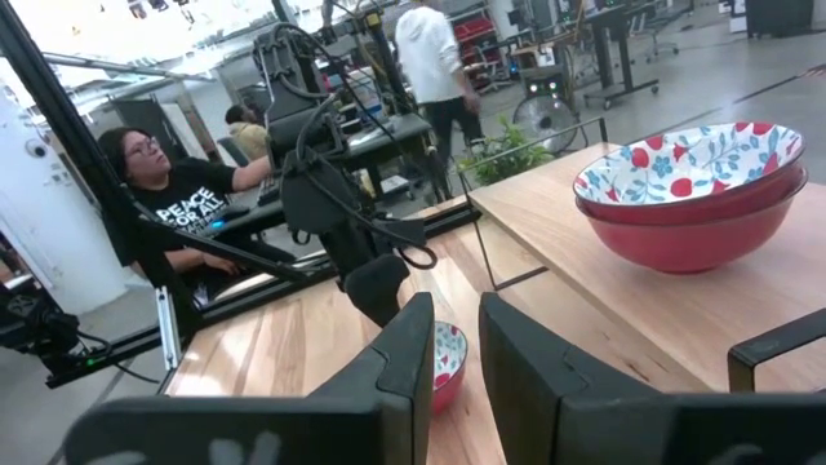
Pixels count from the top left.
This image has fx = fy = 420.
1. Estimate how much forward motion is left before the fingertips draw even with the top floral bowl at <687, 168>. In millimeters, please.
201 millimeters
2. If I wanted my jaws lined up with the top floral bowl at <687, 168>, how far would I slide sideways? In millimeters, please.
Right 185 millimeters
